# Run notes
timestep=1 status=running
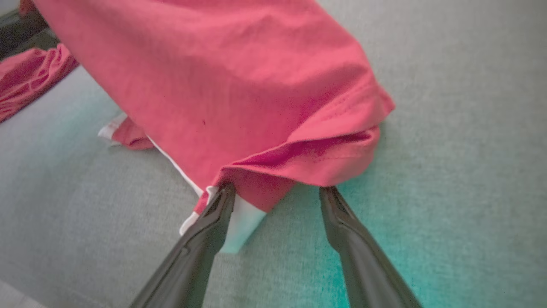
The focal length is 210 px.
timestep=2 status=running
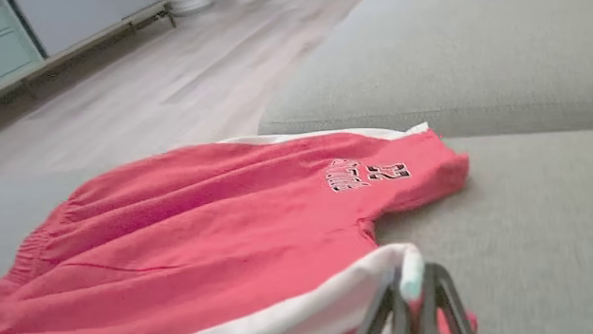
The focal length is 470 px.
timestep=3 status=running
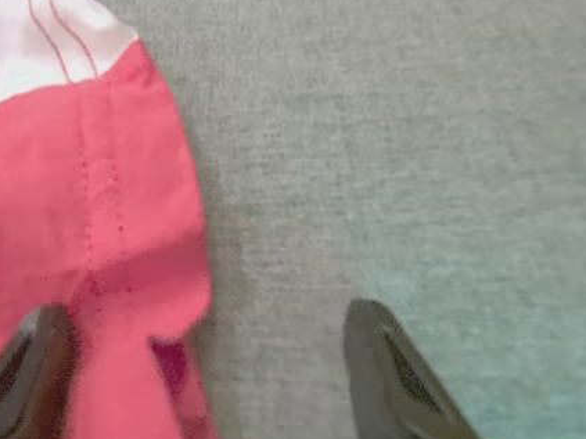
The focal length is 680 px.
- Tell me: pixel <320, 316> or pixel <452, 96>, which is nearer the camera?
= pixel <320, 316>
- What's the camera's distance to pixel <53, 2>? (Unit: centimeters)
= 14.2
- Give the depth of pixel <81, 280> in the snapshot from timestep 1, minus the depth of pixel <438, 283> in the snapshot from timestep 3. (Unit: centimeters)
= 3.3
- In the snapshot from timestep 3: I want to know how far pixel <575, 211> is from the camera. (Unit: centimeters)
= 11.5
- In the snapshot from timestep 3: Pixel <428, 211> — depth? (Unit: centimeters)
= 11.6
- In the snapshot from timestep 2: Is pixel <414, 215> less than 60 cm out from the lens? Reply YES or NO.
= YES
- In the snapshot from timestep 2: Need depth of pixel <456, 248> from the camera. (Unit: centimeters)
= 26.2
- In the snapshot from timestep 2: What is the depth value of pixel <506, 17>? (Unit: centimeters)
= 64.2
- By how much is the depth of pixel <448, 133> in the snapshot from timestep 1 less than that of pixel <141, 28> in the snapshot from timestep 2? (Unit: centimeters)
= 335.3
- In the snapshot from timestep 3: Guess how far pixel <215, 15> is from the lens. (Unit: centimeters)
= 15.4
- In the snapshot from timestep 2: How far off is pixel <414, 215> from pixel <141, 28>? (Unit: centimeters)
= 345.8
